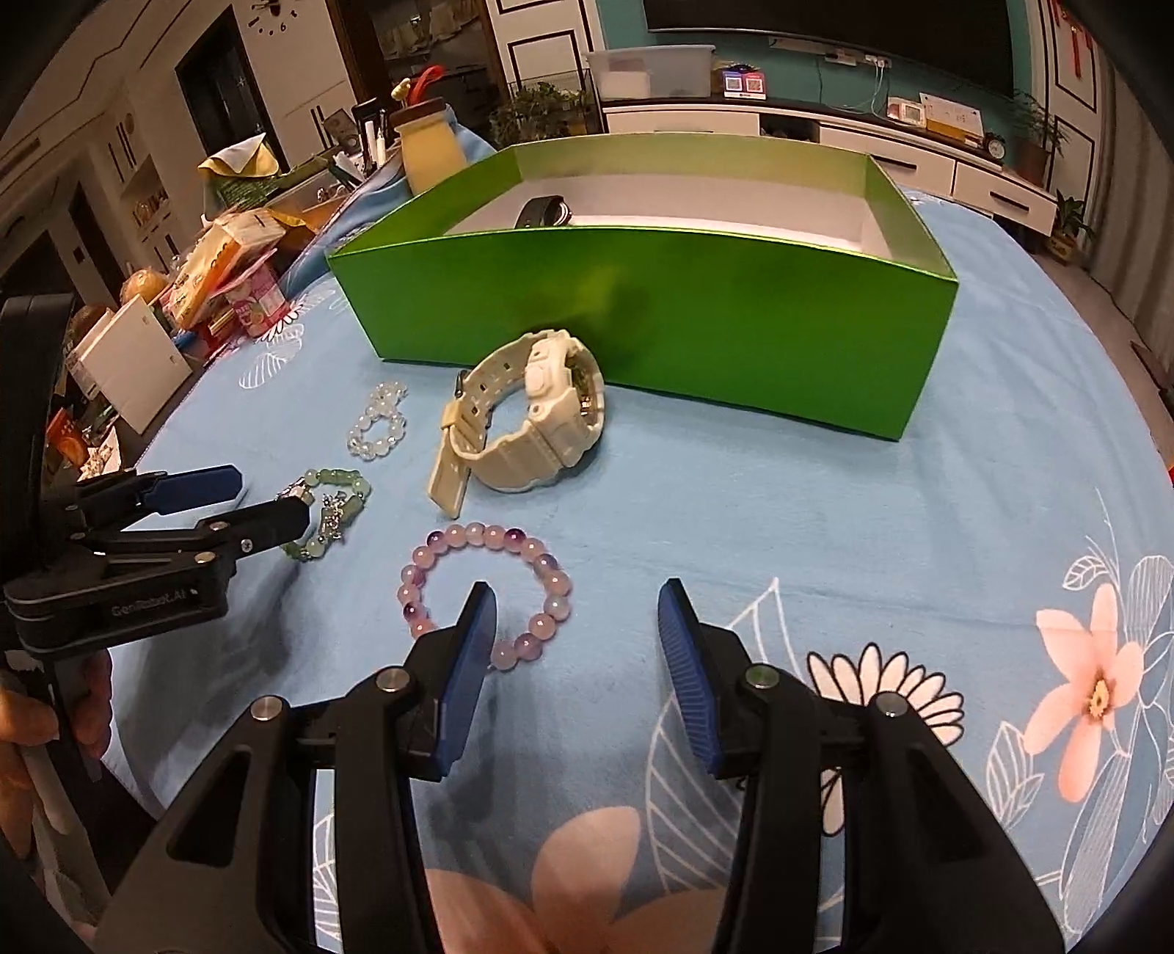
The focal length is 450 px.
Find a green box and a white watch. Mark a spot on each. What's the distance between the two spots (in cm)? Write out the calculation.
Green box: pixel (690, 306), depth ≈ 14.5 cm
White watch: pixel (560, 376), depth ≈ 14.6 cm
Difference in the image plane ≈ 5.2 cm
Depth difference = 14.6 - 14.5 = 0.1 cm
Straight-line distance = √(difference in the image plane² + depth difference²) = √(5.2² + 0.1²) = 5.2 cm
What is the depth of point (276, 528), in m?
0.144
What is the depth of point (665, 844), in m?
0.088
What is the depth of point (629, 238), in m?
0.132
